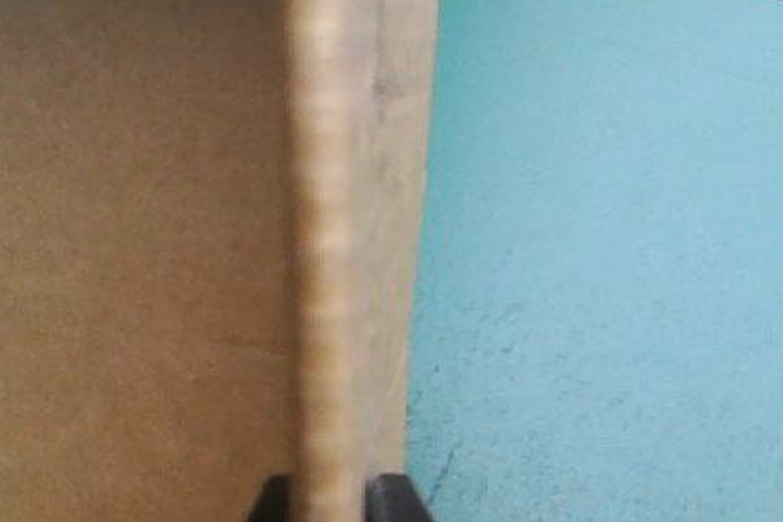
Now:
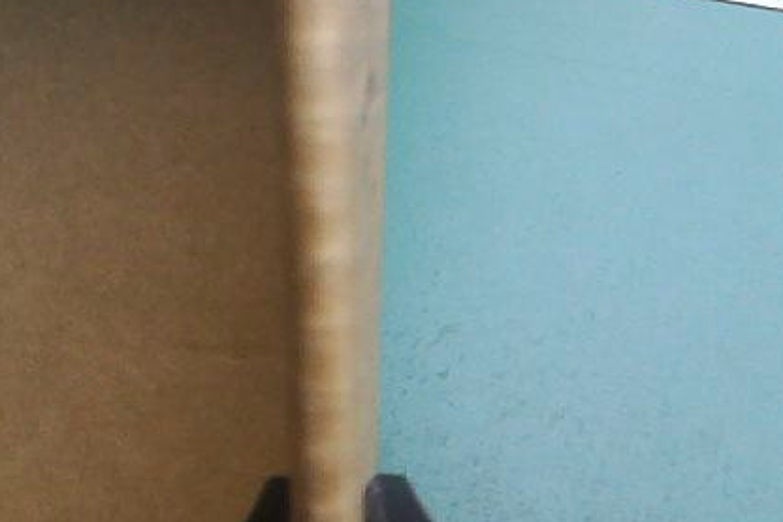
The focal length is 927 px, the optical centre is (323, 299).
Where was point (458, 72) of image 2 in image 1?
[546, 58]
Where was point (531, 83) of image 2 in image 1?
[619, 74]
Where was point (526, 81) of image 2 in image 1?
[613, 72]
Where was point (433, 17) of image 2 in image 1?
[526, 2]
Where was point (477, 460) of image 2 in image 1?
[533, 435]
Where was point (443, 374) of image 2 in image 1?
[507, 349]
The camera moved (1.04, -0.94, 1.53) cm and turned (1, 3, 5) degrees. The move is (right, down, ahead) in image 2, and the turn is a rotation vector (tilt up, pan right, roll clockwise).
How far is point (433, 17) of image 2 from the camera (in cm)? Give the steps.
In image 1: (526, 2)
Lens distortion: small
Without the rotation = (526, 2) rotated by (-1, -3, -5) degrees = (449, 8)
Disparity in x = 449 - 433 = 16 px
Pixels from centre = 449 - 323 = 126 px
Depth = (focal length * move right - pixels from centre * move ahead) / disparity = (927 * 1.04 - 126 * 1.53) / 16 = (964.08 - 192.78) / 16 = 771.3 / 16 = 48.2 cm
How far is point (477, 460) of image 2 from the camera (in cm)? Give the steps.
In image 1: (533, 435)
Lens distortion: small
Without the rotation = (533, 435) rotated by (-1, -3, -5) degrees = (495, 433)
Disparity in y = 433 - 460 = -27 px
Pixels from centre = 433 - 299 = 134 px
Depth = (focal length * move down - pixels from centre * move ahead) / disparity = (927 * (-0.94) - 134 * 1.53) / (-27) = (-871.38 - 205.02) / (-27) = -1076.4 / (-27) = 39.9 cm
